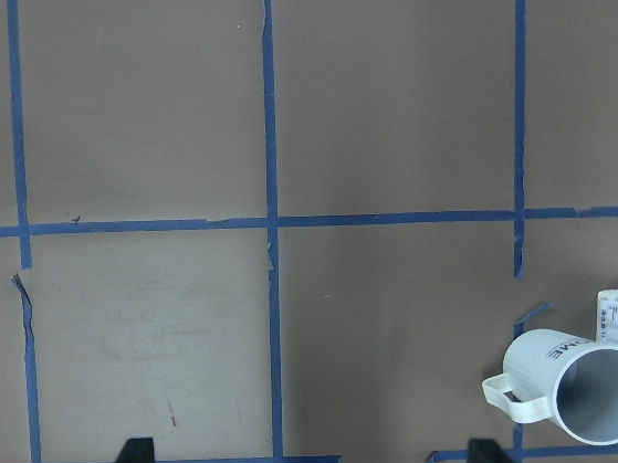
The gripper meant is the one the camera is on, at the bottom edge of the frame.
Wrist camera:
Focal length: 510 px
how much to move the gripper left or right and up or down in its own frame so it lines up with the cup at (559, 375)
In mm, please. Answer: Right by 222 mm, then down by 58 mm
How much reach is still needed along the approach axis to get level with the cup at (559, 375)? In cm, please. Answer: 25 cm
